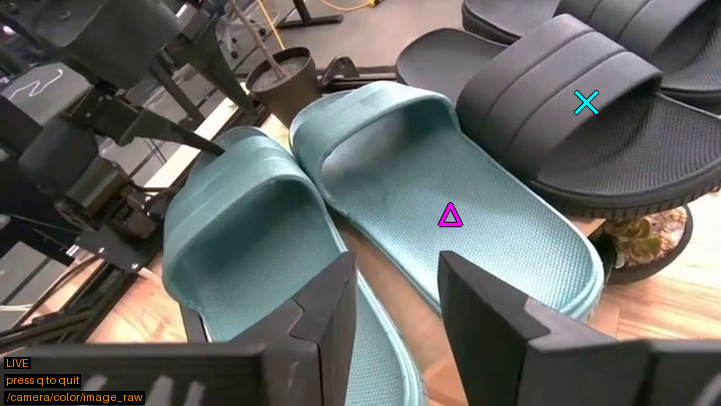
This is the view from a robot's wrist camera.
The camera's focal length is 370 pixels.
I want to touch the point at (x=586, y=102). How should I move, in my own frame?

Right by 10.6 centimetres, up by 3.7 centimetres and forward by 10.4 centimetres

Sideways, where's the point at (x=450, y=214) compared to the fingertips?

Right by 3.7 centimetres

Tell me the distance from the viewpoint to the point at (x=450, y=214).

Approx. 21.0 centimetres

